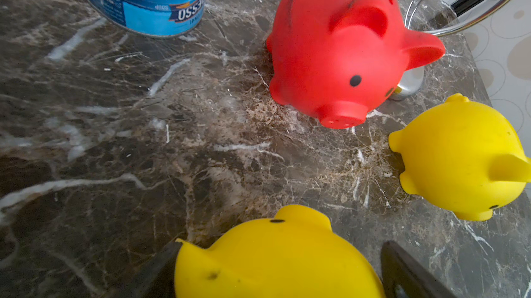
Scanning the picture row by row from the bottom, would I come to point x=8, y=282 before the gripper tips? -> yes
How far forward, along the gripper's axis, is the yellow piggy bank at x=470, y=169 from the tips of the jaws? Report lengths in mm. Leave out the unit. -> 98
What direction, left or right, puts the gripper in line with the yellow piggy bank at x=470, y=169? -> right
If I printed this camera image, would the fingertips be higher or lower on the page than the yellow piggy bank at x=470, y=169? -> lower
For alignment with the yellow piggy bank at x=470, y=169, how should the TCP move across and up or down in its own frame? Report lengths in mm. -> right: 175, down: 29
